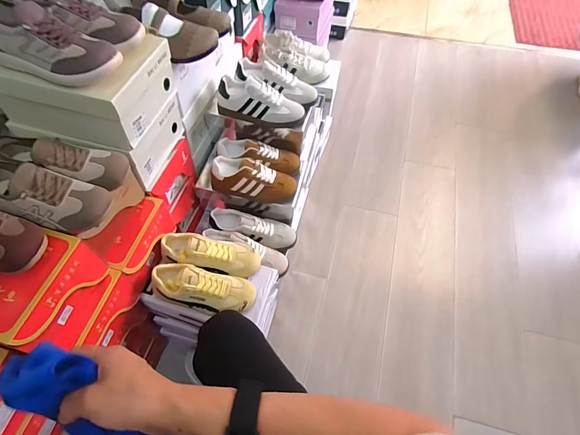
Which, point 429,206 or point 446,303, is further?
point 429,206

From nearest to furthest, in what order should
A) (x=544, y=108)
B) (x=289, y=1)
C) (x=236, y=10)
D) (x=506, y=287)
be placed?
1. (x=236, y=10)
2. (x=506, y=287)
3. (x=289, y=1)
4. (x=544, y=108)

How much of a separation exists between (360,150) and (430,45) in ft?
2.81

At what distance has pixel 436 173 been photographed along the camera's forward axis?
138.2cm

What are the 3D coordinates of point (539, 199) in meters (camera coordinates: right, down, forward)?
(0.923, -0.060, 1.320)

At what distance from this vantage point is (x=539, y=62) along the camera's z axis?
5.839ft

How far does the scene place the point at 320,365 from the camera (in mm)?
963

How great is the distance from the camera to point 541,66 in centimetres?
176.4

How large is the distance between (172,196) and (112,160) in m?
0.25

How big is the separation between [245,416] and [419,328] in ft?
2.88

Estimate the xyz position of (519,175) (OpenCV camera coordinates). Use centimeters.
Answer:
(89.3, -15.7, 139.0)

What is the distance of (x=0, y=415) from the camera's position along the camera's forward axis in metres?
0.48

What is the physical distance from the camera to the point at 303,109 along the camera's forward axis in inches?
34.85

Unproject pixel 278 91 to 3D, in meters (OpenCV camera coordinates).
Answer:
(-0.032, -0.310, 0.870)

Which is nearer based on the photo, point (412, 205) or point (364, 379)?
point (364, 379)

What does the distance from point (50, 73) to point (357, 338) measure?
96.5cm

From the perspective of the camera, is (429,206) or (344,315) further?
(429,206)

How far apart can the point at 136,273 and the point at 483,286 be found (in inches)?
40.96

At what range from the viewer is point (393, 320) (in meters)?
1.03

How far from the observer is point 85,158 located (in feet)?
1.90

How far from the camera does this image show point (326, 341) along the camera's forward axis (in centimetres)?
100.2

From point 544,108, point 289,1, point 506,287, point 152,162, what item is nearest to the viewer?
point 152,162

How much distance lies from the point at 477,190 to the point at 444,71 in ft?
2.48
